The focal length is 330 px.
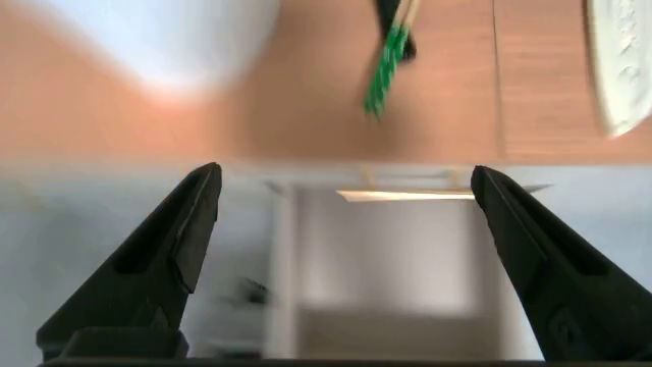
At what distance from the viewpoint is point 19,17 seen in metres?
0.33

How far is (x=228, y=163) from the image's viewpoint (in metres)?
0.27

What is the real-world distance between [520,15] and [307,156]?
0.651ft

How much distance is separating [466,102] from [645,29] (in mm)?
135

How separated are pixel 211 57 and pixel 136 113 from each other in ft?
0.33

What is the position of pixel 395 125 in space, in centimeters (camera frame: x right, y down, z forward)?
(5.5, -4.4, 25.4)

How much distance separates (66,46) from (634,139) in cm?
47.8

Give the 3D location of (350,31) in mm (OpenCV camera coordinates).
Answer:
(23, -125, 272)

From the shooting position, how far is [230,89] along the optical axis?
10.92 inches

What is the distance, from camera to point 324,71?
0.884ft

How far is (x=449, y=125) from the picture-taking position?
248 mm

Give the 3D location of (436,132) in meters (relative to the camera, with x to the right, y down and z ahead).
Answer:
(0.085, -0.038, 0.249)

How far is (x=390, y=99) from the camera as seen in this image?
0.26 m

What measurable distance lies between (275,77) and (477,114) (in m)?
0.16

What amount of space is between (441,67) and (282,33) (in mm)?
133

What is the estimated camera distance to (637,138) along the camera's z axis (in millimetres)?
231

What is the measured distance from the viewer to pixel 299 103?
0.27 meters

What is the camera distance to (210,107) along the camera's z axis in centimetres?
27.7
